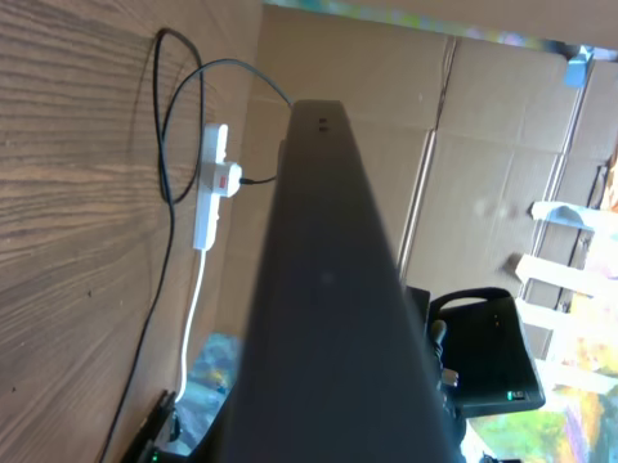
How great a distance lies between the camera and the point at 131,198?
15.48 inches

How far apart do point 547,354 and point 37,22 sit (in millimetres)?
1237

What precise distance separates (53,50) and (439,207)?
921 mm

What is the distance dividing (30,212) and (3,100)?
6.9 cm

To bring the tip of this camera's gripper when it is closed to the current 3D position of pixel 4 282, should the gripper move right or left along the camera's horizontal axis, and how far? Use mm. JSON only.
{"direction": "left", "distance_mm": 169}

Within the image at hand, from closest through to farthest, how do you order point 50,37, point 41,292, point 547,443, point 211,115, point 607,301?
point 50,37, point 41,292, point 211,115, point 607,301, point 547,443

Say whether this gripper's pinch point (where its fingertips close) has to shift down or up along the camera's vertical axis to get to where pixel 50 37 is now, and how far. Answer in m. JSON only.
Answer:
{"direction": "up", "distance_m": 0.148}

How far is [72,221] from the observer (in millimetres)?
293

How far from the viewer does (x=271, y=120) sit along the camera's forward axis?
1008 millimetres

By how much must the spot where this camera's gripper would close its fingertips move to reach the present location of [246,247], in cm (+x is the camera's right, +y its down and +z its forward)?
(-15.1, 0.7, 95.3)

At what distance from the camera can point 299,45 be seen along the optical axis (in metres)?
0.976

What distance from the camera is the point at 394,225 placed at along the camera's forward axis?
1039 mm

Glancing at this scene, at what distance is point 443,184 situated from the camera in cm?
102.1

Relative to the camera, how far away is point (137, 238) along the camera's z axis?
0.427 meters

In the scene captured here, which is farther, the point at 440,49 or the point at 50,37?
the point at 440,49

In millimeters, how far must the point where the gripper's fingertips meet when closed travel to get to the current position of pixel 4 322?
224

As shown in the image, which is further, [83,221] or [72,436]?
[72,436]

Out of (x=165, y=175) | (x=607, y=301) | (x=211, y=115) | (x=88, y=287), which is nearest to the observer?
(x=88, y=287)

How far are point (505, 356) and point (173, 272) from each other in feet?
1.523

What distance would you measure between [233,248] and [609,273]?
0.922 m

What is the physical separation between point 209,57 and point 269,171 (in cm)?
46.4

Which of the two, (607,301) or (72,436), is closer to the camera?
(72,436)

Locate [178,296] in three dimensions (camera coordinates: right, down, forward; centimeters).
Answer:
(-20.6, 10.2, 64.4)

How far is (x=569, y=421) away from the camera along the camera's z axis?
1.136 m

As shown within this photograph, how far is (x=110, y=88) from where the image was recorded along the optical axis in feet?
1.029

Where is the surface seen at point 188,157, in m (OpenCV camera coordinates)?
(-0.167, -0.102, 0.567)

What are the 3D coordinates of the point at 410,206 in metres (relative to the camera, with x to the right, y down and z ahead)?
(0.242, -0.061, 1.030)
